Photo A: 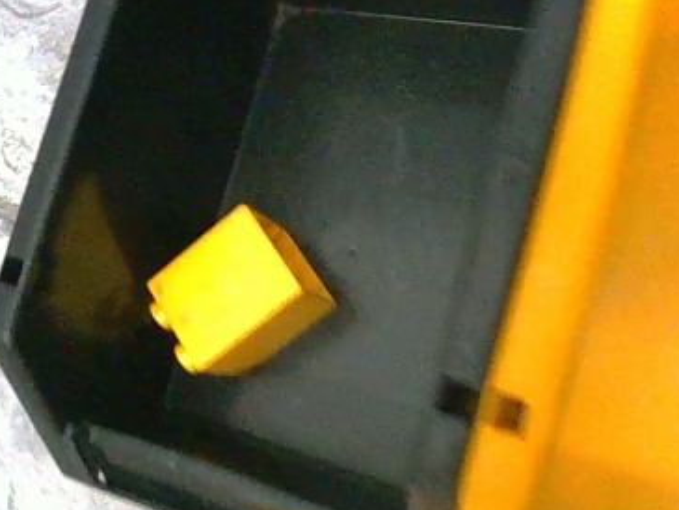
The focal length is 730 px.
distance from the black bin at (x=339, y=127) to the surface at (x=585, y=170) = 116 millimetres
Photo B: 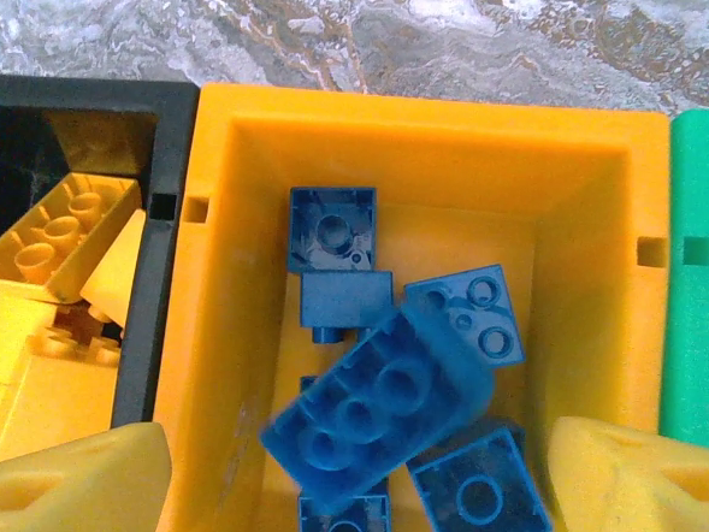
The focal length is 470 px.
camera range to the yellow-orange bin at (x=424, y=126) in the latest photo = 119 millimetres
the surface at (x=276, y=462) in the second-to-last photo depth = 215 millimetres
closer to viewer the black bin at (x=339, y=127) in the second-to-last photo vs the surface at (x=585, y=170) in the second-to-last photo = the surface at (x=585, y=170) in the second-to-last photo
